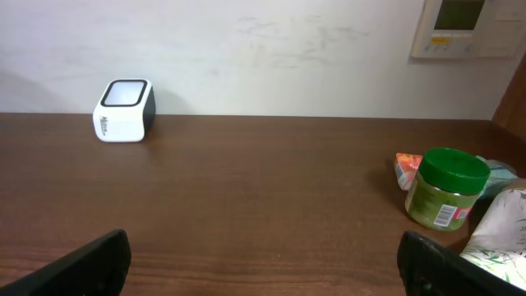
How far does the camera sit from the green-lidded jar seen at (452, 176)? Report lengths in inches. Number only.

11.2

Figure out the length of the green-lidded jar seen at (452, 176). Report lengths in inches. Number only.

3.9

